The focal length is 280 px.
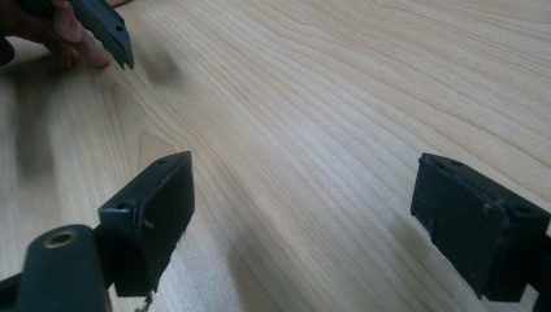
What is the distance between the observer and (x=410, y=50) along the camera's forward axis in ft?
0.535

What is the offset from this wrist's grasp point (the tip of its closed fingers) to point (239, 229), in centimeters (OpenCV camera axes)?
(-2.4, 2.4, 0.6)

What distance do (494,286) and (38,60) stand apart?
1.016 ft

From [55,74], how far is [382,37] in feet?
0.770

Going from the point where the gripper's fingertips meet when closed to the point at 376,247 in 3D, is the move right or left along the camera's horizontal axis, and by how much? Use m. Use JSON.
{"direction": "right", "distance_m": 0.029}

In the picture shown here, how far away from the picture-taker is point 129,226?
0.195 ft

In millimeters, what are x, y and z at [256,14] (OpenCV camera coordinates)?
(-14, -106, 212)

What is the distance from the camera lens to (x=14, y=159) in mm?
165

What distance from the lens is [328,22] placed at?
0.629 ft

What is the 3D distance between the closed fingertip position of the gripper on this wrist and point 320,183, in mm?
17

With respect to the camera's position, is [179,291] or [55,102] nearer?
[179,291]

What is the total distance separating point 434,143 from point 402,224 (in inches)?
1.68

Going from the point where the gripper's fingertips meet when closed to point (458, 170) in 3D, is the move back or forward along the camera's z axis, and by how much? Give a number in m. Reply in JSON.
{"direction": "back", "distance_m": 0.037}

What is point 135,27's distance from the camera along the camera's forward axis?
23.2 cm

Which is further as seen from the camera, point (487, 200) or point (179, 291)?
point (179, 291)

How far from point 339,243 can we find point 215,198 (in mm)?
58

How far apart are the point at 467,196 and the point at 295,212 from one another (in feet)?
0.211

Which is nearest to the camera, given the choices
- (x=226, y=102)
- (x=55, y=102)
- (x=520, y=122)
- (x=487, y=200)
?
(x=487, y=200)

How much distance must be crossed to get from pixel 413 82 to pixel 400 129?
3.3cm

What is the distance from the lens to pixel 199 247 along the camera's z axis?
0.381 ft

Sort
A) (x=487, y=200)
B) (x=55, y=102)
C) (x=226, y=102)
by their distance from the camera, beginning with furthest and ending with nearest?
1. (x=55, y=102)
2. (x=226, y=102)
3. (x=487, y=200)

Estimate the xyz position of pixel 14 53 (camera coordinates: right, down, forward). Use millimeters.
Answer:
(-211, -83, 228)

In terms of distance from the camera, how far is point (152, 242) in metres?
0.065

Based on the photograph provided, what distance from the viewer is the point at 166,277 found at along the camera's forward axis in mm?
112

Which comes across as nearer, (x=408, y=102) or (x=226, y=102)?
(x=408, y=102)

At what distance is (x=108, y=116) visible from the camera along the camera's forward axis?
0.567 feet

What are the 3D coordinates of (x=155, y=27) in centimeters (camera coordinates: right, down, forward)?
(-9.6, -10.3, 22.6)
